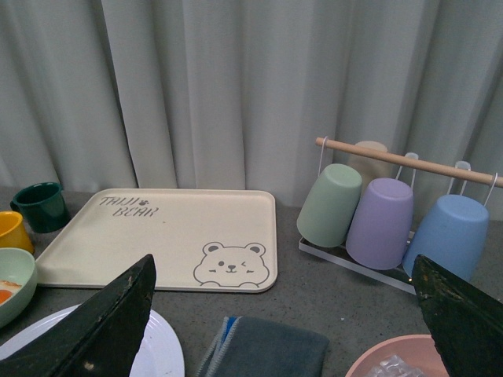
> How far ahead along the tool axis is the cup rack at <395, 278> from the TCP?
0.255 meters.
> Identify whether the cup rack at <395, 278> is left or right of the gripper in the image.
Right.
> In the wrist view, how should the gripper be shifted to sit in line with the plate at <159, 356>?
Left by 0.109 meters, then down by 0.258 meters.
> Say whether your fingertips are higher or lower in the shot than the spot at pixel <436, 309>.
Higher.
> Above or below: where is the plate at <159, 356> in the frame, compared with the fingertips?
Below.
